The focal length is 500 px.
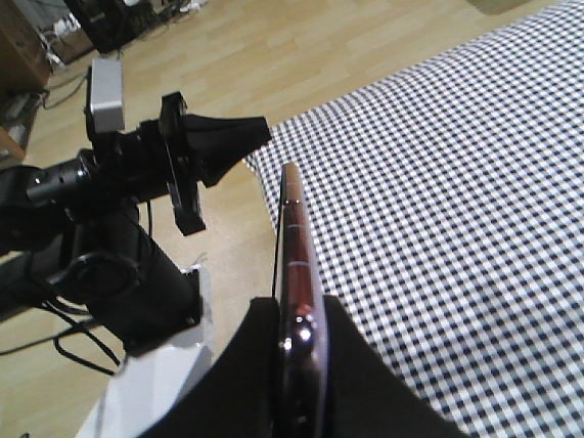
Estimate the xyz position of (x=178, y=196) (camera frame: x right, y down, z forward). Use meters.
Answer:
(-0.094, -0.018, 0.423)

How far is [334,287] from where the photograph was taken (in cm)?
87.4

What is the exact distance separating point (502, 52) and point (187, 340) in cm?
99.1

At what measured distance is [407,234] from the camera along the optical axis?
0.897 metres

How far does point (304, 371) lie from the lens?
8.8 cm

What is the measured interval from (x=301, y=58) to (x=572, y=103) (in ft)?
5.272

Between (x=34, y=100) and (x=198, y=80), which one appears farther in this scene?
(x=34, y=100)

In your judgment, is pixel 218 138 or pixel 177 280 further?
pixel 177 280

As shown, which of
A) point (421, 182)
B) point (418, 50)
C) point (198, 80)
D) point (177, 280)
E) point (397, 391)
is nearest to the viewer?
point (397, 391)

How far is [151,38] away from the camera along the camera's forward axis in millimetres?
3165

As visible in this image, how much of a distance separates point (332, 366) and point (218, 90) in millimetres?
2498

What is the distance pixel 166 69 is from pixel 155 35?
0.504 meters

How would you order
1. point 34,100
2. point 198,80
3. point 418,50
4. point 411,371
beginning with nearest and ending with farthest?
1. point 411,371
2. point 418,50
3. point 198,80
4. point 34,100

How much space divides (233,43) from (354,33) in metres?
0.710

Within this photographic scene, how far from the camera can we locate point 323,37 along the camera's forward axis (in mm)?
2470

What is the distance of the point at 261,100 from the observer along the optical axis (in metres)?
2.284

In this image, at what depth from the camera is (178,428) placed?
68 mm

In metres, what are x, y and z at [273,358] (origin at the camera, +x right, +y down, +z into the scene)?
(-0.003, 0.025, 0.093)

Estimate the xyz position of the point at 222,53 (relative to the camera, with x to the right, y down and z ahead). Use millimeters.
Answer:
(-372, -888, 2711)

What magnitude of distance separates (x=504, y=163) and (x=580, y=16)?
1.607 feet

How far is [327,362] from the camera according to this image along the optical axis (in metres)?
0.092

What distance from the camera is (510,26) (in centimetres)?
120.7

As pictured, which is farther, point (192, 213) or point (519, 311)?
point (519, 311)
